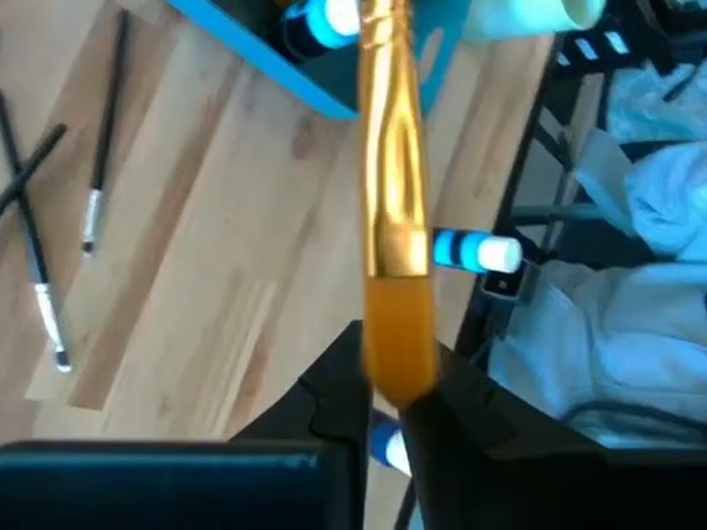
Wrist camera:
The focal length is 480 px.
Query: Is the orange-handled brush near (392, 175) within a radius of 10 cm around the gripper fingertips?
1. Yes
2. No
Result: 1
